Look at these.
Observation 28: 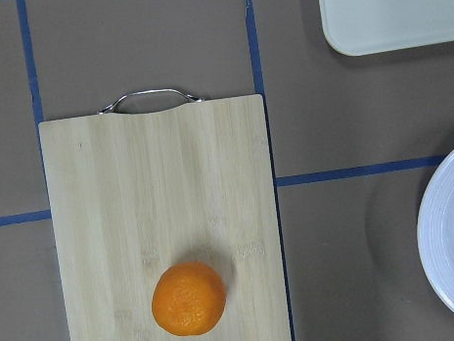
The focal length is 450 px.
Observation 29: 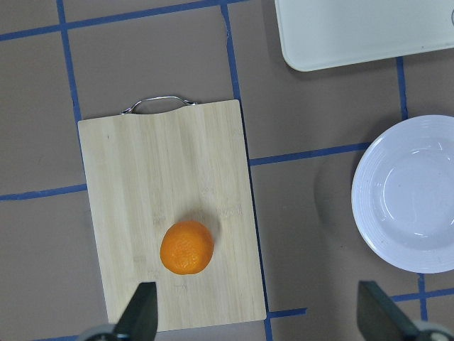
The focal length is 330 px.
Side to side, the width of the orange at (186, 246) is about 7.0 centimetres.
